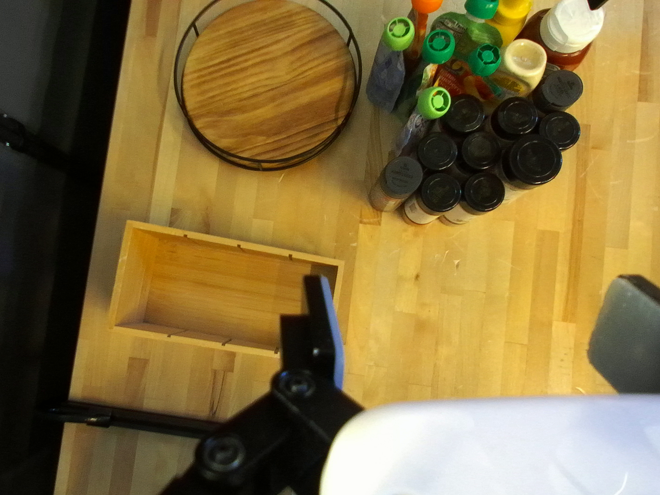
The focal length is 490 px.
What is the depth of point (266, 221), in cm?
65.0
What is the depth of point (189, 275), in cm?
64.2
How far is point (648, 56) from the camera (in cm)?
63.5
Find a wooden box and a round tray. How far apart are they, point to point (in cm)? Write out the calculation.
Wooden box: at (208, 287), depth ≈ 63.9 cm
Round tray: at (267, 68), depth ≈ 64.2 cm
Offset in the image plane ≈ 29.9 cm
Depth offset = 64.2 - 63.9 = 0.3 cm
Distance = √(offset in the image plane² + depth offset²) = √(29.9² + 0.3²) = 29.9 cm
